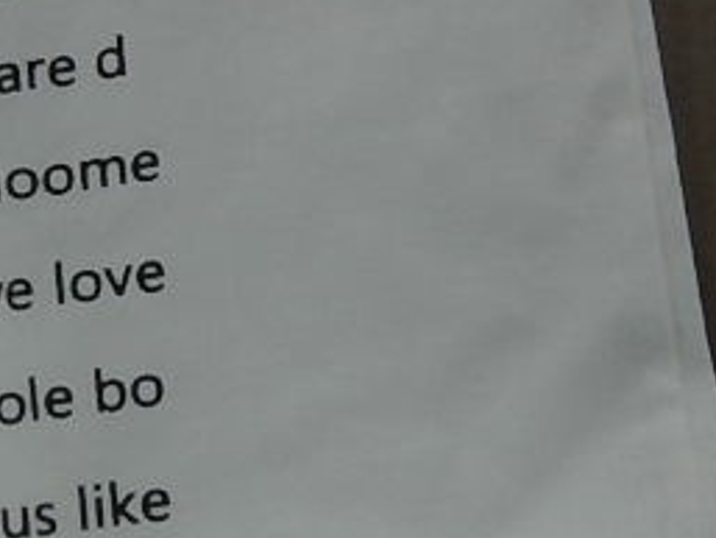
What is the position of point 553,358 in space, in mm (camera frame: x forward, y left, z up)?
(248, -37, -17)

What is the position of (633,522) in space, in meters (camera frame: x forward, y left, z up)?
(0.244, -0.052, -0.047)

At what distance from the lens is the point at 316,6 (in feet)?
0.853

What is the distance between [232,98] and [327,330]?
50 mm

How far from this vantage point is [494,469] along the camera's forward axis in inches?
9.72

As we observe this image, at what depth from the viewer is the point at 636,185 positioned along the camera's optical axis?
0.822 feet

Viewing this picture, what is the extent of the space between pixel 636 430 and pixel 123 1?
133mm

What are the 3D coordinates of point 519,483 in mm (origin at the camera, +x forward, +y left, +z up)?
(246, -31, -41)

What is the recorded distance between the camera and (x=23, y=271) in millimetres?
254

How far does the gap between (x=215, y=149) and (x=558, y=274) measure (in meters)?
0.072

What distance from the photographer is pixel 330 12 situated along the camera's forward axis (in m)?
0.260

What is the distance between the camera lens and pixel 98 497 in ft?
0.815

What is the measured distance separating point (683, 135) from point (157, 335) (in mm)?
110

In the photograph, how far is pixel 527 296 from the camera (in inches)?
9.82

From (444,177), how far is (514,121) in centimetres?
1.8

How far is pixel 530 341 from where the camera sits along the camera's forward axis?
24.8 cm

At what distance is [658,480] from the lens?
0.801ft

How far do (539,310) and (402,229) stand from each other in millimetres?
31
